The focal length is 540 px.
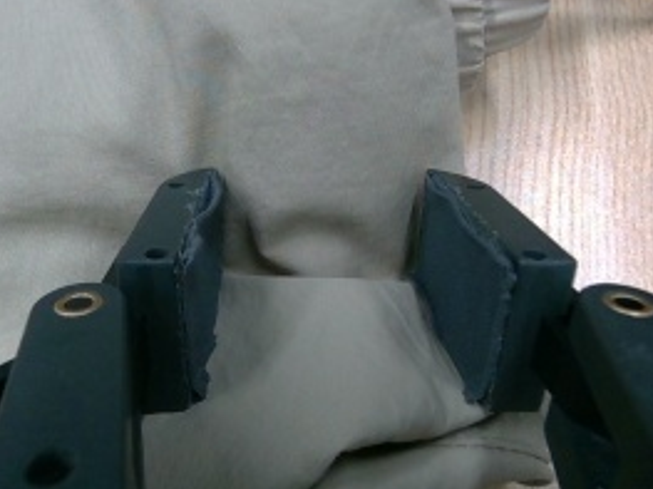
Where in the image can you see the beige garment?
(130,95)

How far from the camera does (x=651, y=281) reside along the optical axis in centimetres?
10.9

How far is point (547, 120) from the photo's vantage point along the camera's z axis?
0.420ft

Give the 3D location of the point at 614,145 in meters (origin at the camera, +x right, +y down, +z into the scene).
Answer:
(0.063, -0.022, 0.124)

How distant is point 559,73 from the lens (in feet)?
0.439

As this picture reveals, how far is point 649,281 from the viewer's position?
0.109m

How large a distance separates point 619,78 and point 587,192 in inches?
1.34

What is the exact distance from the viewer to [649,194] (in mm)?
118

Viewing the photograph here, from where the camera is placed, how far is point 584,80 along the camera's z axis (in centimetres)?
13.2

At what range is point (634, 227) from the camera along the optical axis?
0.115 metres

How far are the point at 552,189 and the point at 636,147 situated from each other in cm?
2.2

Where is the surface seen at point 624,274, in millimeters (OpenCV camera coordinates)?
(58, 6, 110)

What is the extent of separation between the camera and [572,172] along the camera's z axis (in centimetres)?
12.1

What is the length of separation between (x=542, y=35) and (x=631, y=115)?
0.096ft
